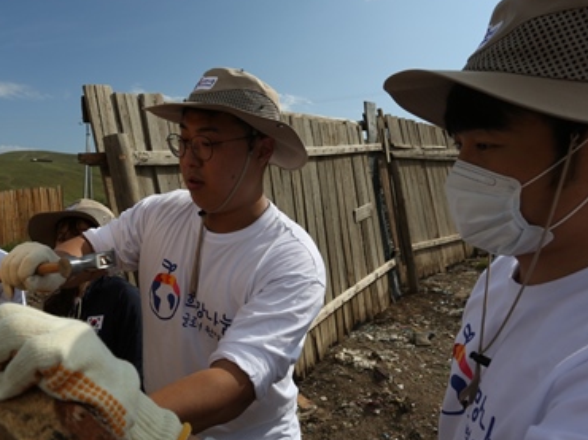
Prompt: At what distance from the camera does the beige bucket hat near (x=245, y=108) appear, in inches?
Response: about 45.8 in

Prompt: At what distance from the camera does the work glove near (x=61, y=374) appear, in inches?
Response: about 20.0 in

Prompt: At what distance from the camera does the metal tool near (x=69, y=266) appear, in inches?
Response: about 40.7 in

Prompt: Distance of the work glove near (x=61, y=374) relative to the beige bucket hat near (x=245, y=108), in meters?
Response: about 0.762 m

